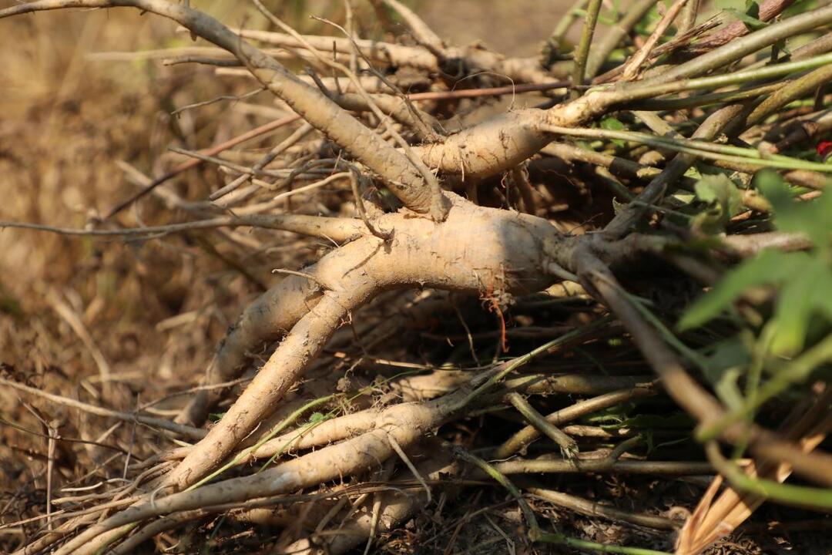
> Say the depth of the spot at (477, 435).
0.595 m
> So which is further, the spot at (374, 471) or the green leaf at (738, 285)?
The spot at (374, 471)
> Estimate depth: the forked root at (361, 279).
0.536 m
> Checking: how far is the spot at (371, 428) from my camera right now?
0.543 m
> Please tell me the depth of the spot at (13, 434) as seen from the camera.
0.690 m
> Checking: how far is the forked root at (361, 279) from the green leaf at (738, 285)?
0.235 m
